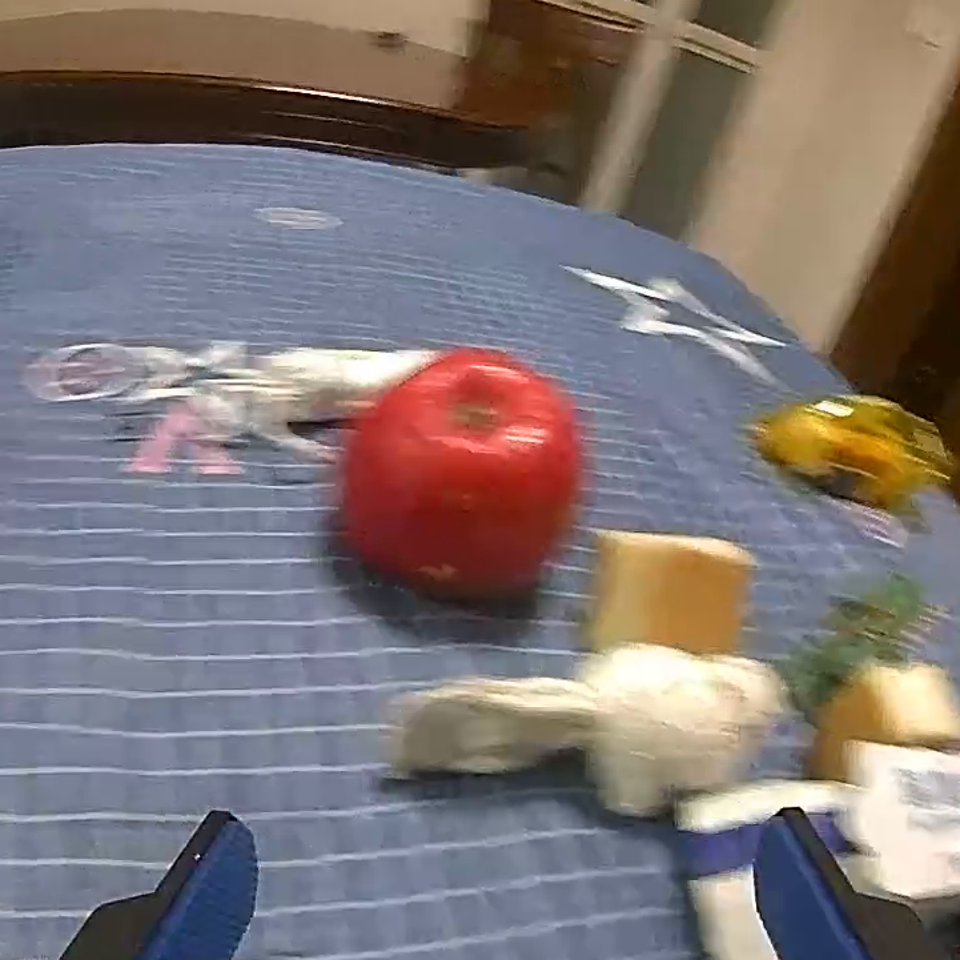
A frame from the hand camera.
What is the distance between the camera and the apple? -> about 0.219 metres
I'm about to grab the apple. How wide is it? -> about 0.069 metres
